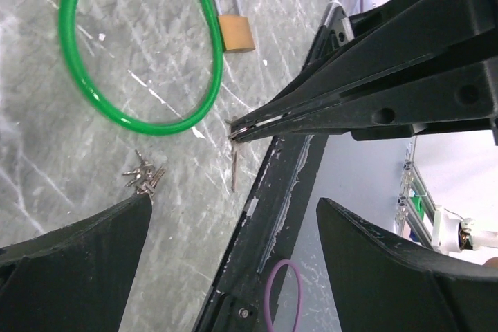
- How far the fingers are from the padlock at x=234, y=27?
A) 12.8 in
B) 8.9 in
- A)
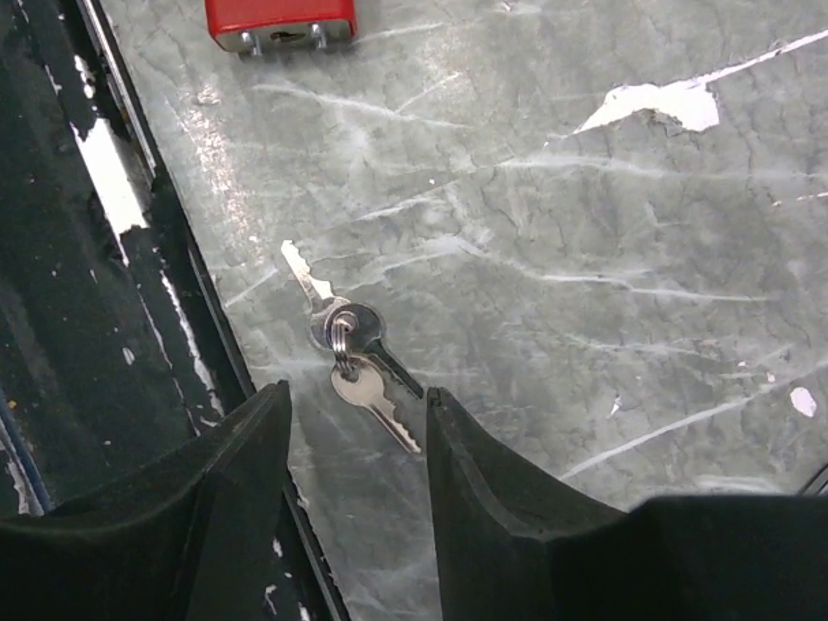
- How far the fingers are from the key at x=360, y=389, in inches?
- 0.4 in.
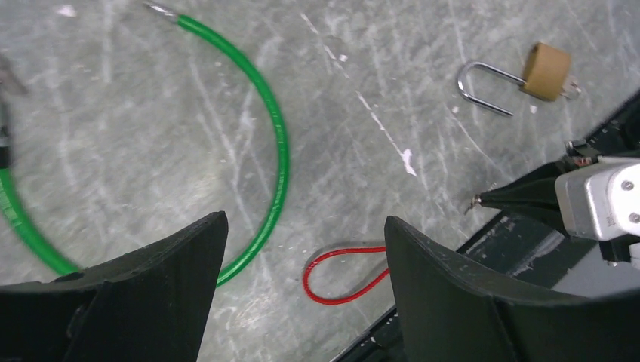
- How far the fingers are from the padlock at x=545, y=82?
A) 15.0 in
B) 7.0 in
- A)
